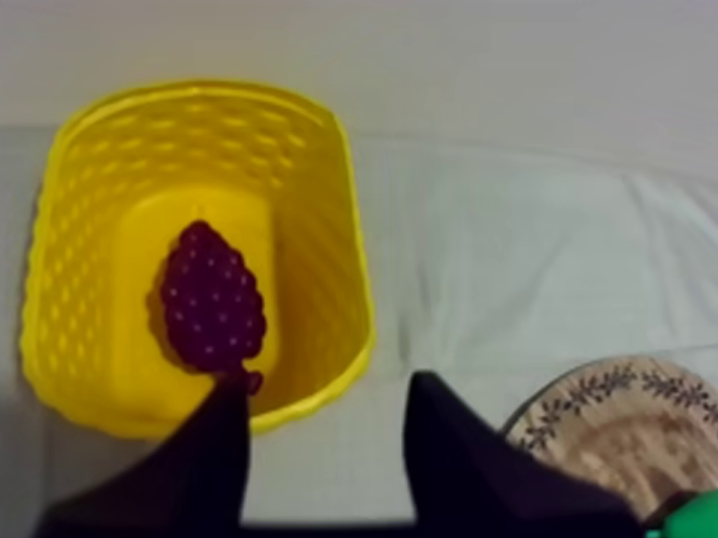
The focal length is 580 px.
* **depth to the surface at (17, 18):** 355 mm.
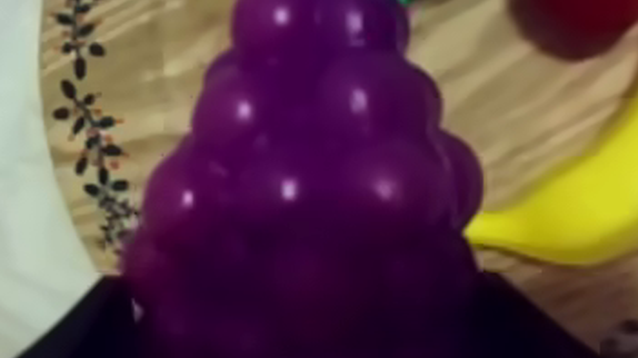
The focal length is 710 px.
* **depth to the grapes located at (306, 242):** 113 mm.
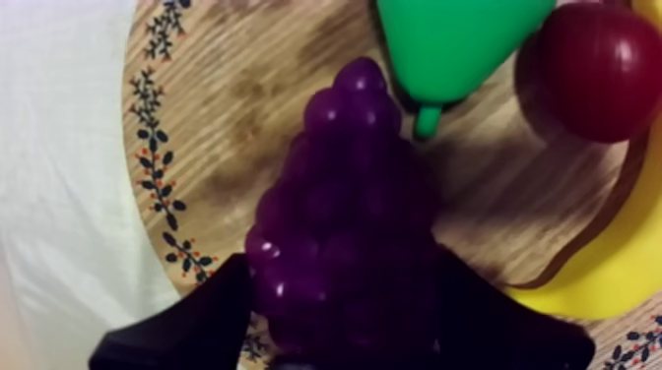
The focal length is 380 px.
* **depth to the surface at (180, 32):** 162 mm.
